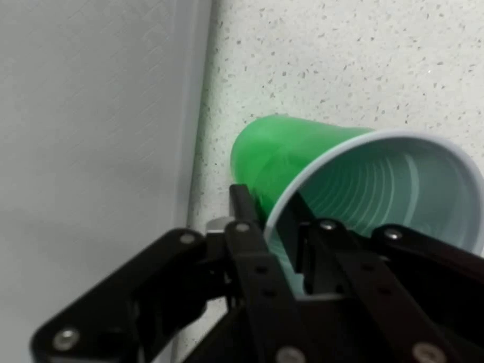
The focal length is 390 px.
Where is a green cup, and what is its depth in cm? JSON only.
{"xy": [355, 186], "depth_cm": 19.9}
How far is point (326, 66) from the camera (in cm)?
23.3
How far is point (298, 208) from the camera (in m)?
0.148
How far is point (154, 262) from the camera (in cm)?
10.9
